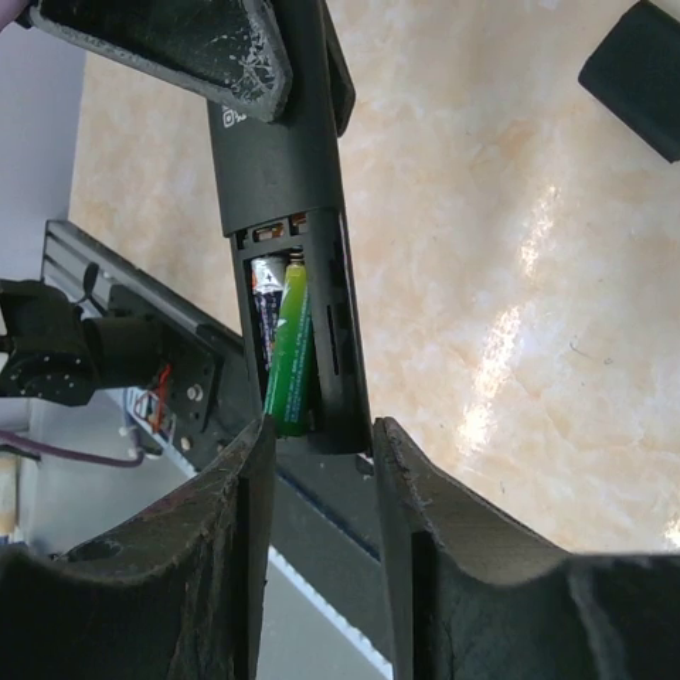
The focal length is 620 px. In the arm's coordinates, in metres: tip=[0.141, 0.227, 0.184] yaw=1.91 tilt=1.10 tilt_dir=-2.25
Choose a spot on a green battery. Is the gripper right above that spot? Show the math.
Green battery: at (289, 347)
Going straight down, the gripper lands at: (326, 428)
Error right in the picture ≈ -0.008 m
Error up in the picture ≈ 0.020 m
Picture right, in the arm's axes = (cos(yaw), sin(yaw)) = (cos(1.91), sin(1.91)) = (-0.333, 0.943)
Picture up, in the arm's axes = (-sin(yaw), cos(yaw)) = (-0.943, -0.333)
Move = error right · picture right + error up · picture up = -0.008 · (-0.333, 0.943) + 0.020 · (-0.943, -0.333) = (-0.016, -0.014) m
Goal = tip + move = (0.141, 0.227) + (-0.016, -0.014) = (0.125, 0.213) m
Distance to move = √((-0.016)² + (-0.014)²) = 0.021 m
Lined up (within 0.02 m)? 0.021 ≥ 0.02, so no
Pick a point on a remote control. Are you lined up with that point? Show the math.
Remote control: at (285, 156)
Going straight down, the gripper lands at: (326, 428)
Error right in the picture ≈ -0.007 m
Error up in the picture ≈ 0.066 m
Picture right, in the arm's axes = (cos(yaw), sin(yaw)) = (cos(1.91), sin(1.91)) = (-0.333, 0.943)
Picture up, in the arm's axes = (-sin(yaw), cos(yaw)) = (-0.943, -0.333)
Move = error right · picture right + error up · picture up = -0.007 · (-0.333, 0.943) + 0.066 · (-0.943, -0.333) = (-0.060, -0.029) m
Goal = tip + move = (0.141, 0.227) + (-0.060, -0.029) = (0.081, 0.198) m
Distance to move = √((-0.060)² + (-0.029)²) = 0.067 m
Lined up (within 0.02 m)? 0.067 ≥ 0.02, so no
